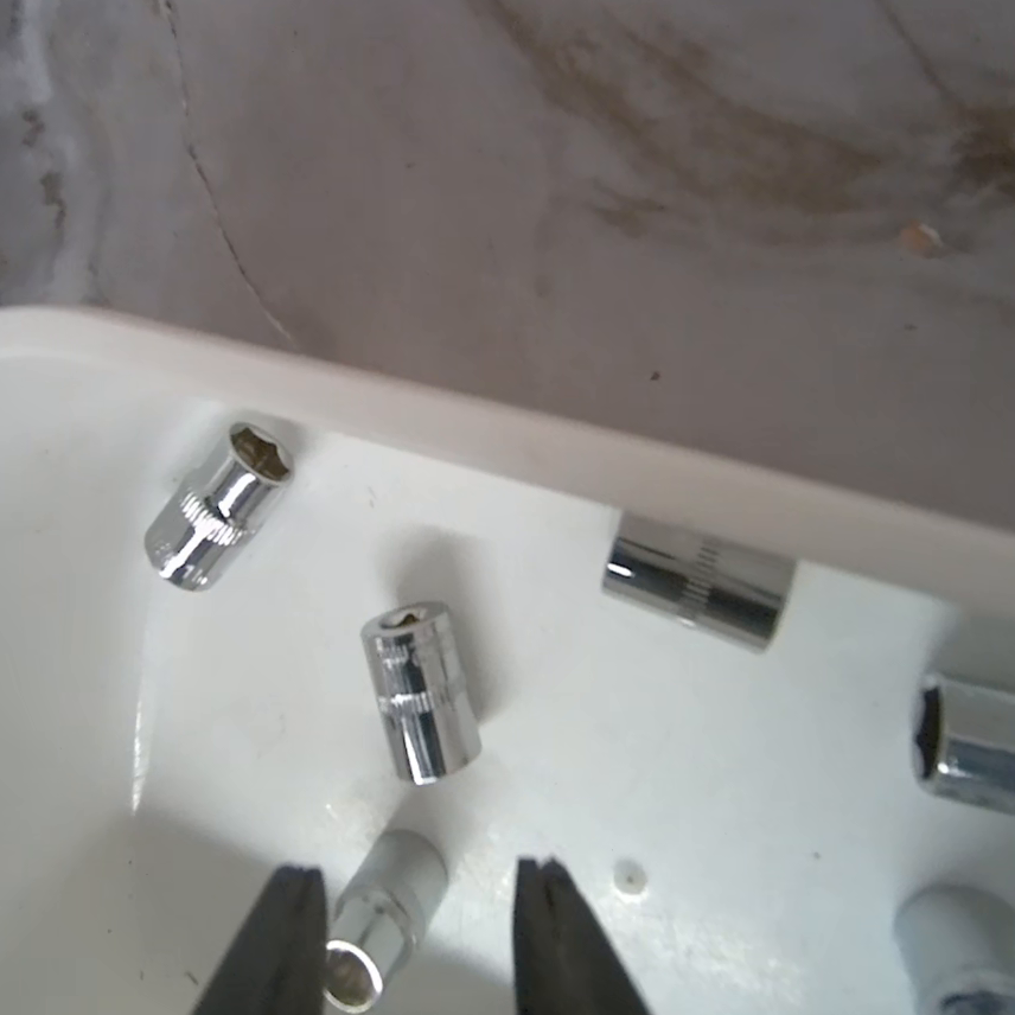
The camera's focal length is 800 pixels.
Q: Could you tell me how long the short socket at <221, 502> is in the real world?
(A) 6.3 cm
(B) 3.2 cm
A: B
Q: Say the depth of the short socket at <221, 502>.
(A) 14.7 cm
(B) 3.6 cm
(C) 7.3 cm
(D) 1.8 cm
A: A
Q: will need to grip the short socket at <221, 502>, how wide is it
(A) 6.4 cm
(B) 1.6 cm
(C) 3.2 cm
(D) 12.8 cm
A: B
